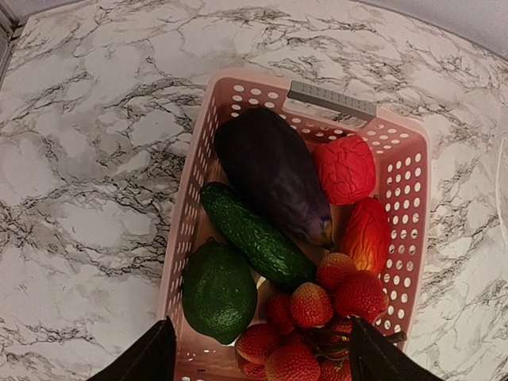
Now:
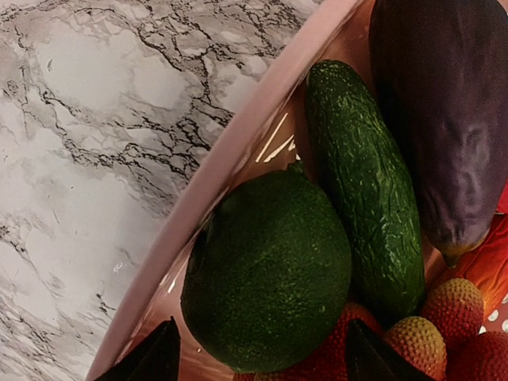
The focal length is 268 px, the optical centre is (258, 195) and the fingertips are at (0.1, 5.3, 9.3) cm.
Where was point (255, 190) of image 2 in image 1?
[194, 256]
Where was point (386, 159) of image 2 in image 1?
[244, 219]
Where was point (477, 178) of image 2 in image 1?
[291, 203]
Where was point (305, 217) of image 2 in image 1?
[214, 258]
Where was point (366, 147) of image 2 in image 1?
[233, 218]
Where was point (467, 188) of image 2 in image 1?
[289, 211]
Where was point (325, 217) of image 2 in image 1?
[224, 255]
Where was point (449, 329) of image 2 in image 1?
[327, 282]
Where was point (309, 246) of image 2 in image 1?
[219, 267]
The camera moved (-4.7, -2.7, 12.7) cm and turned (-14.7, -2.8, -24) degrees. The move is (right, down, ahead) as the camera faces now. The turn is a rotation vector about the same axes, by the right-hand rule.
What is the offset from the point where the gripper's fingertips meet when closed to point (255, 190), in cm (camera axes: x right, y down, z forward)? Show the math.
In image 1: (194, 256)
Lens distortion: too large to triangulate
Estimated depth ≈ 9.7 cm
Right of the camera = (x - centre x) · depth / focal length = (255 - 258) · 9.7 / 268 = -0.1 cm
Down from the camera = (y - centre y) · depth / focal length = (190 - 195) · 9.7 / 268 = -0.2 cm
Offset = (right, down, depth) - fingertips = (-0.1, -0.2, 9.7) - (0.1, 5.3, 9.3) = (-0.2, -5.5, 0.4) cm
Is that point where the fingertips would close? no
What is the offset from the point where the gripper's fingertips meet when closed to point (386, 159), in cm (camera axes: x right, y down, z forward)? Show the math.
In image 1: (244, 219)
Lens distortion: too large to triangulate
Estimated depth ≈ 9.8 cm
Right of the camera ≈ 5.1 cm
Down from the camera ≈ -1.4 cm
Offset = (right, down, depth) - fingertips = (5.1, -1.4, 9.8) - (0.1, 5.3, 9.3) = (5.0, -6.7, 0.5) cm
Is that point where the fingertips would close? no
